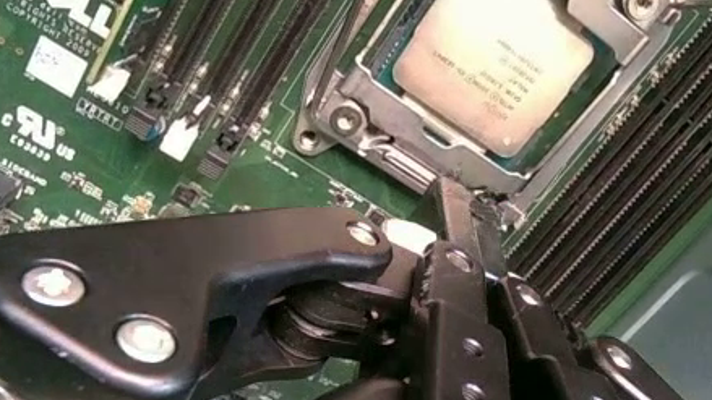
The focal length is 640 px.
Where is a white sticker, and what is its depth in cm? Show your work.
Position in the image: (55, 65)
Edges: (47, 84), (67, 48)
Size in the image = sqrt((67 - 47)**2 + (84 - 48)**2) = 41 px
Real size ~ 1.1 cm
Depth = focal length * real size / size in the image = 640 * 1.1 / 41 = 17.2 cm
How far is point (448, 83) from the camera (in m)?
0.17
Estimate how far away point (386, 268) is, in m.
0.12
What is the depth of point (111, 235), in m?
0.08
